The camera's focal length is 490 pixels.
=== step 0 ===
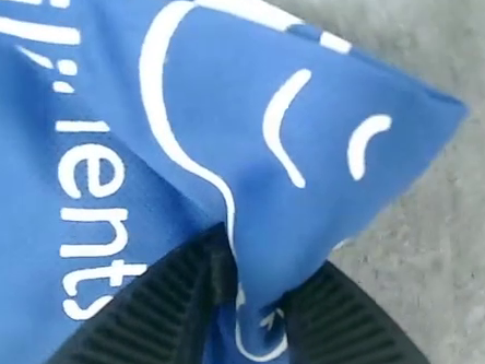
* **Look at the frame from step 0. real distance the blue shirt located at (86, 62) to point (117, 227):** 45 mm
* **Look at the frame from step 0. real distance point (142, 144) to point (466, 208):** 116 mm
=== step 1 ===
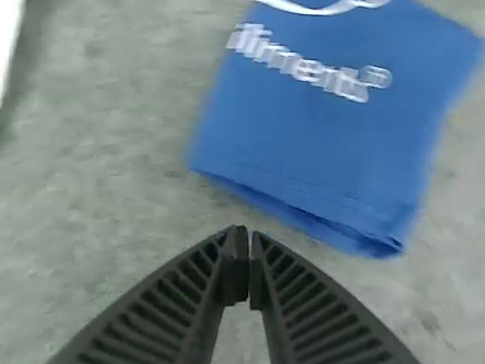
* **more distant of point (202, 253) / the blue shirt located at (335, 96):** the blue shirt located at (335, 96)
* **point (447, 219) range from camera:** 316 mm
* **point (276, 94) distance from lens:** 271 mm
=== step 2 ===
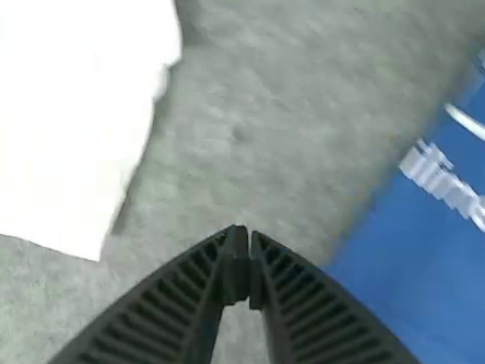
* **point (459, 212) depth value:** 215 mm
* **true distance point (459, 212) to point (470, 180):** 15 mm
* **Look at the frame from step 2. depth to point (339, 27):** 225 mm
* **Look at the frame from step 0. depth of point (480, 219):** 175 mm
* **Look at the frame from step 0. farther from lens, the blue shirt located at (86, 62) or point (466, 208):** point (466, 208)
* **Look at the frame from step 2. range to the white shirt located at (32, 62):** 234 mm
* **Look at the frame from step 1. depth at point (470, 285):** 317 mm
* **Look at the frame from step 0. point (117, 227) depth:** 142 mm
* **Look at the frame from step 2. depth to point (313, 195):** 242 mm
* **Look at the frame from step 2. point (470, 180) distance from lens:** 213 mm
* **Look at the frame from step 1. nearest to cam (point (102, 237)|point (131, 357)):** point (131, 357)
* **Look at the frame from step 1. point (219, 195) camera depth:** 290 mm
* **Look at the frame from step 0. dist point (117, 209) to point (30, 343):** 44 mm
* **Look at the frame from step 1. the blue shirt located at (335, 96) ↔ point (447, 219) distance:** 117 mm
